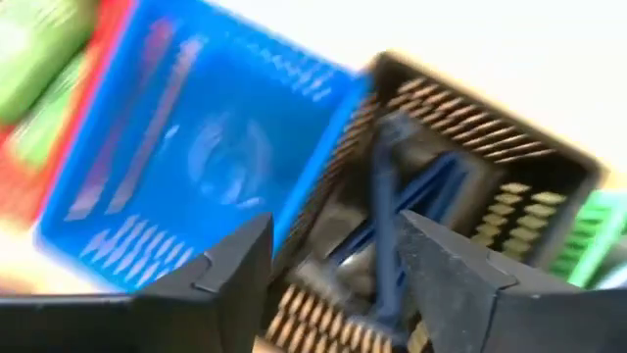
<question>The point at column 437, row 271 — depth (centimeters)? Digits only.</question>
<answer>8.0</answer>
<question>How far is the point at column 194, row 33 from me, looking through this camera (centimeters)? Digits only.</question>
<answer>18.3</answer>
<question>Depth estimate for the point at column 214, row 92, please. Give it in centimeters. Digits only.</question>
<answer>20.4</answer>
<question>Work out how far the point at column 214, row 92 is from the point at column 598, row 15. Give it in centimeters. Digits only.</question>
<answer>23.3</answer>
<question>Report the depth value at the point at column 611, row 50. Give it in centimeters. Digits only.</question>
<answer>18.2</answer>
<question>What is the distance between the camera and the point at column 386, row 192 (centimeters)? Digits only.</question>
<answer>18.9</answer>
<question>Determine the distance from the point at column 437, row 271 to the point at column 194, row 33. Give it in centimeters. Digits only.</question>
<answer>17.8</answer>
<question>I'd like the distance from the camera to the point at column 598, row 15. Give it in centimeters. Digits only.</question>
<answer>18.3</answer>
